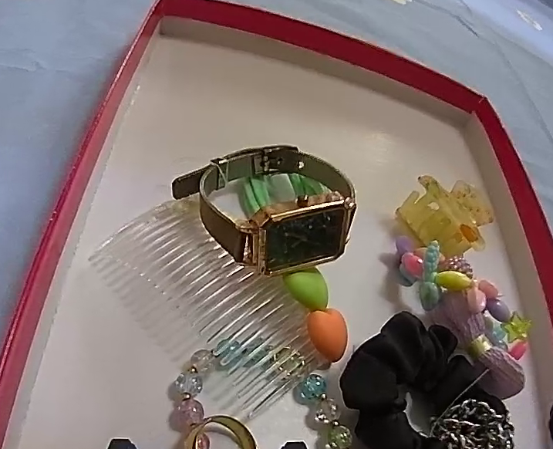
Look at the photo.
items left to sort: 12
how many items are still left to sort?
there are 12 items left to sort.
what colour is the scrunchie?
the scrunchie is black.
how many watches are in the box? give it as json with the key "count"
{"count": 1}
Of point 210,188 and the gold watch at 291,224, which lies nearer to the camera?
gold watch at 291,224
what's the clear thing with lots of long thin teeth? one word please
comb
